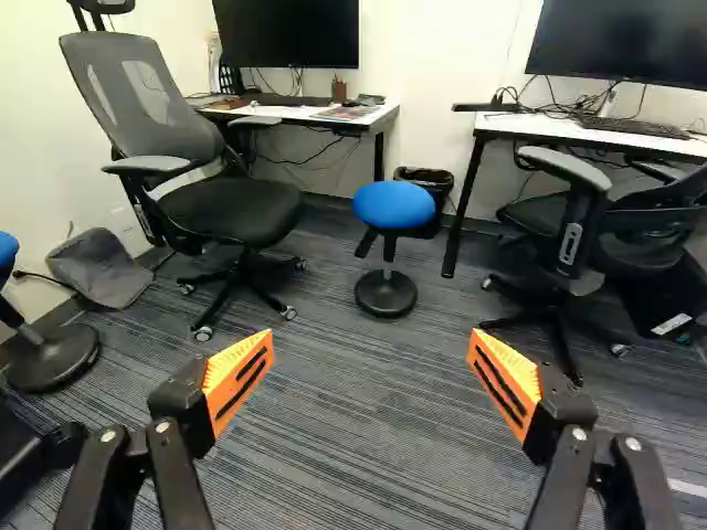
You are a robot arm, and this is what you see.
In this photo, does the surface at (455, 152) lie less than 1 m from the point the shot was taken from?
nope

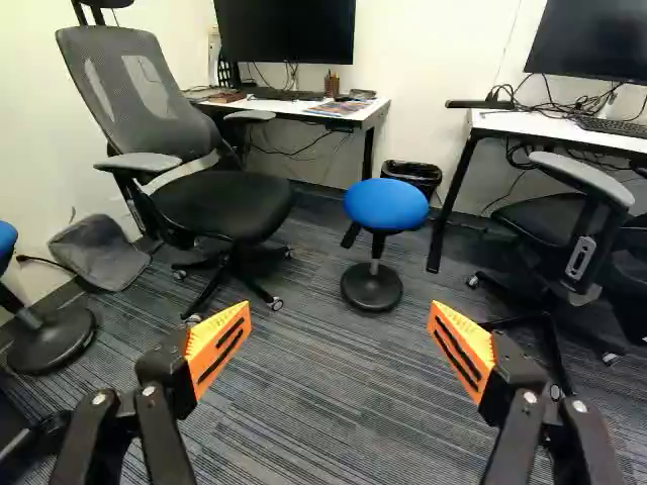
In this photo, does the surface at (389, 121) lie less than 3 m from the point the shot was taken from?
yep

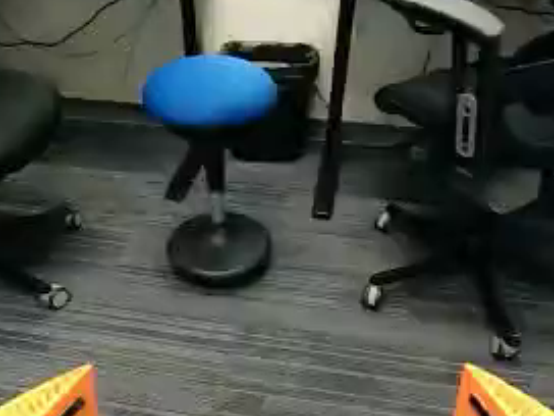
In this photo, does the surface at (377, 329) lie less than 3 m from the point the shot was taken from?
yep

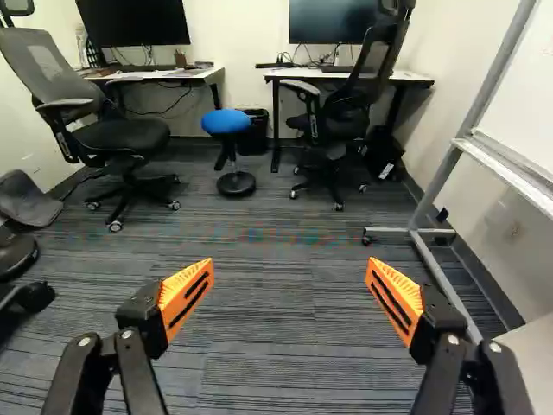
In this photo, does the surface at (174, 206) lie less than 0.8 m from the point the shot was taken from?
nope

